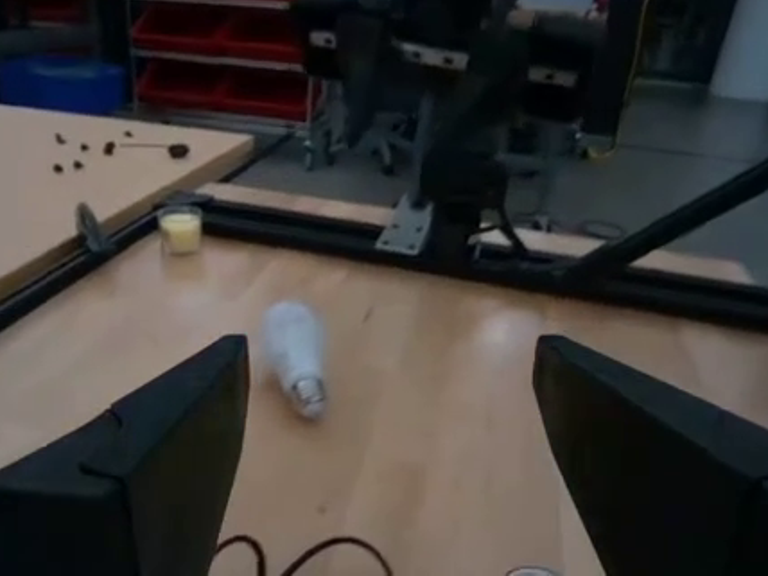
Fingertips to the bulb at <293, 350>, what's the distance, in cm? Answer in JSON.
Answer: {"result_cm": 35.6}
